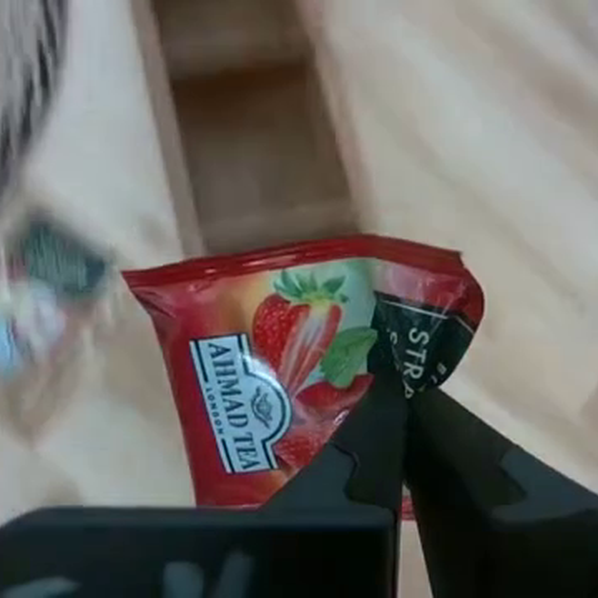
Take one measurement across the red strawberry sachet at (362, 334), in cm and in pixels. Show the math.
Physical size: about 6.4 cm
Endpoints: (175, 394), (482, 296)
Apparent size = sqrt((482 - 175)^2 + (394 - 296)^2) = 322 px
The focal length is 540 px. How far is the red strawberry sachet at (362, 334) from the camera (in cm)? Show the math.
Depth = focal length * physical size / apparent size = 540 * 6.4 / 322 = 10.7 cm
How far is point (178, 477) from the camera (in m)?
0.234
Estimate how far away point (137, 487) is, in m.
0.230
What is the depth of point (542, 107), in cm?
30.6
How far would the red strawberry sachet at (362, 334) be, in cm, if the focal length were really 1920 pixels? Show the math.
Depth = focal length * physical size / apparent size = 1920 * 6.4 / 322 = 38.2 cm
